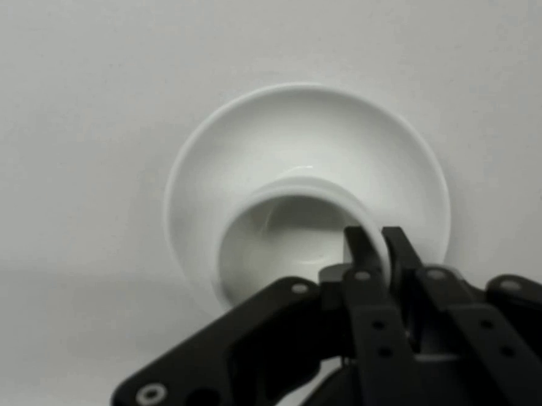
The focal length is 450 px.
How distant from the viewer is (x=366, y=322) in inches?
3.87

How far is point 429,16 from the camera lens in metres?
0.170

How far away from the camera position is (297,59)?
180mm

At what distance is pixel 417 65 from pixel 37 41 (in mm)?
155

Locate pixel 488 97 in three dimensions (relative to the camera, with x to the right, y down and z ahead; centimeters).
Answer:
(8.8, -4.3, 17.7)

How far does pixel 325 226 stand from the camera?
0.655 ft

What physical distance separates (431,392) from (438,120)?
12.6 cm

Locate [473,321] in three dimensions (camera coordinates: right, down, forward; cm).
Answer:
(4.5, 2.6, 9.7)

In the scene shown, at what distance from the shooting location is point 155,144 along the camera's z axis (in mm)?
199

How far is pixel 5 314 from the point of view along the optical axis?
0.238m

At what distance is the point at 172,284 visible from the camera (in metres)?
0.221

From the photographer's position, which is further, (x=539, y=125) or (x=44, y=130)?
(x=44, y=130)

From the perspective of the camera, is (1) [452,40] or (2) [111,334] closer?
(1) [452,40]

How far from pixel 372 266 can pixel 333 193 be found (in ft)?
0.170

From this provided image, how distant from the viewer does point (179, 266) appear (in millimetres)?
208

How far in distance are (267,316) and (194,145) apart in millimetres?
100

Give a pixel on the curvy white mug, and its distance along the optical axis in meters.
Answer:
[290, 239], 0.203 meters
